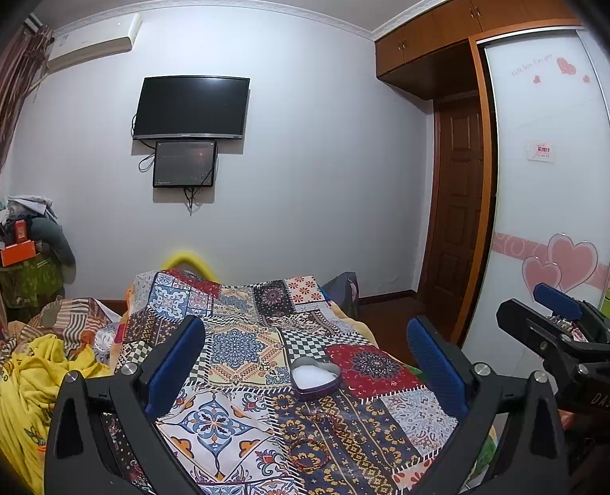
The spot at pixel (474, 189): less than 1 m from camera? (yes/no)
No
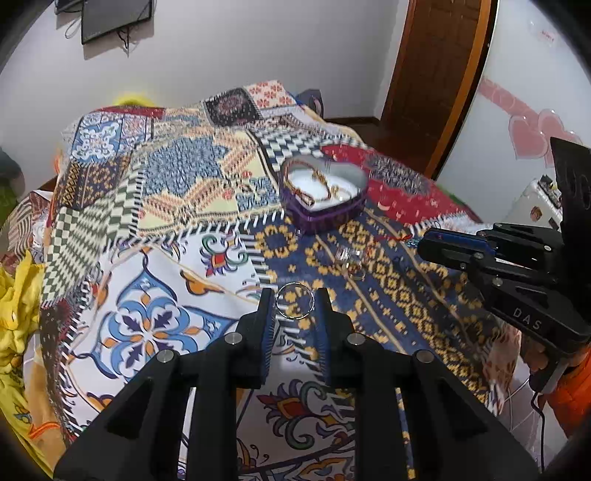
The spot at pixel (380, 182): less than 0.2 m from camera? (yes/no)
No
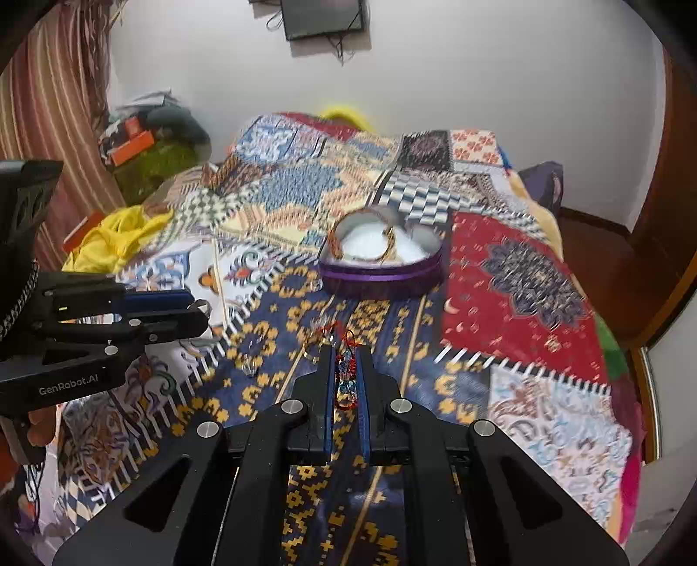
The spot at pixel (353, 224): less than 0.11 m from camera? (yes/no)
No
